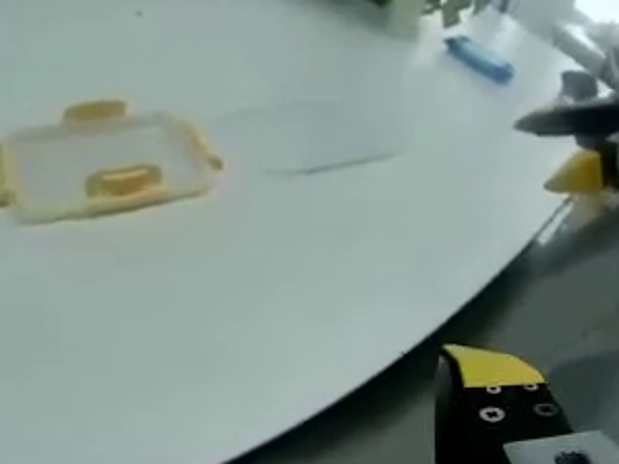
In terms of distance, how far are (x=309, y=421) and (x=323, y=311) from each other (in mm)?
87

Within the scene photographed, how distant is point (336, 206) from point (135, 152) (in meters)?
0.193

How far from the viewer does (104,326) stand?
0.841 feet

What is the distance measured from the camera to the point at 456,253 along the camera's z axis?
427 millimetres

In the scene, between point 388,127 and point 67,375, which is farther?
point 388,127

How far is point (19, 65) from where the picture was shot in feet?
1.322

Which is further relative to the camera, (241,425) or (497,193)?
(497,193)

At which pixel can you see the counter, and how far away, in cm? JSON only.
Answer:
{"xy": [131, 322], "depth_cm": 26.6}

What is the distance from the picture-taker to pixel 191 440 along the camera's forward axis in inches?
9.08

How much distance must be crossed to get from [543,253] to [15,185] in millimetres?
569

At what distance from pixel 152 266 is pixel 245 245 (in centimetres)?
7.7

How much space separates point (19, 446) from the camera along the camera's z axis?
0.605 feet

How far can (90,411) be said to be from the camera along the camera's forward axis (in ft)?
0.713

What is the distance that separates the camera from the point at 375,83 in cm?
64.3

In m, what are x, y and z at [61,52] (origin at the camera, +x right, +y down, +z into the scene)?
(-0.302, -0.220, 0.446)

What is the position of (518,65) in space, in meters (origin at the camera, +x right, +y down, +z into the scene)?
(0.634, -0.430, 1.105)

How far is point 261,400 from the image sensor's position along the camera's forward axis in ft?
0.867

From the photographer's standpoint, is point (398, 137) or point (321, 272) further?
point (398, 137)
